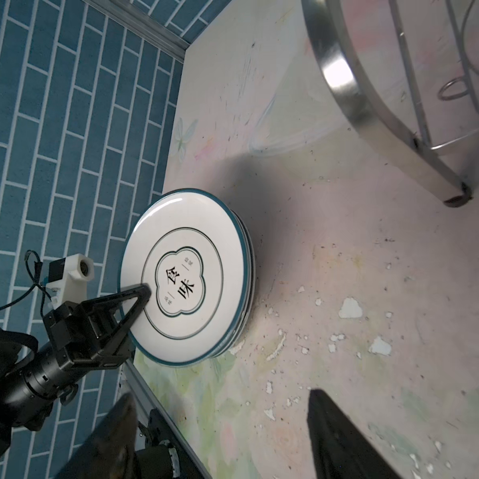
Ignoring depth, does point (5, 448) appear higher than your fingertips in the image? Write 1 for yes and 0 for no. 0
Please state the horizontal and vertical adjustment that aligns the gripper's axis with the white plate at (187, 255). Left 3.6cm and down 6.1cm
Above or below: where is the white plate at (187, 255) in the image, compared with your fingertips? Above
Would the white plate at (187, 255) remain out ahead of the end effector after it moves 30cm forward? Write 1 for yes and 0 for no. 0
